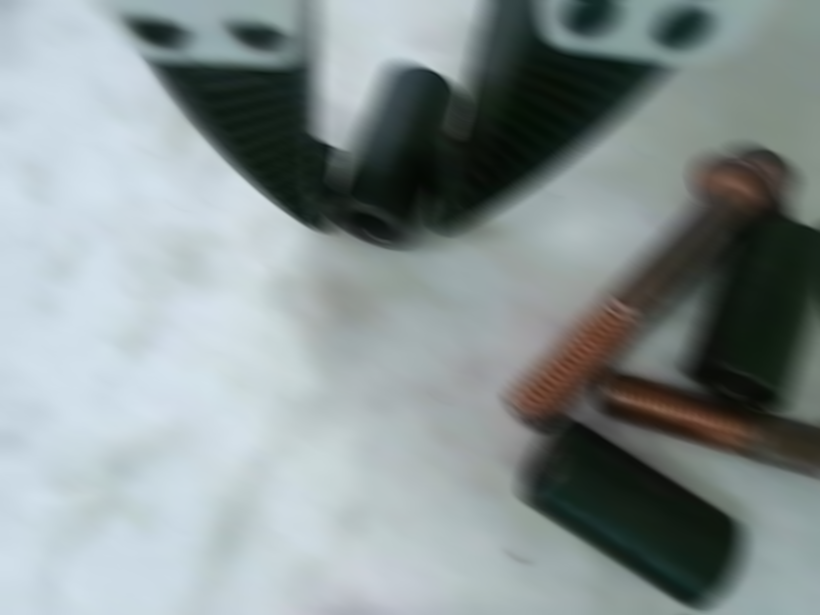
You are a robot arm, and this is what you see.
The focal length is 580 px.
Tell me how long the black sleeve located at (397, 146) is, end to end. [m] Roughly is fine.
0.04 meters.
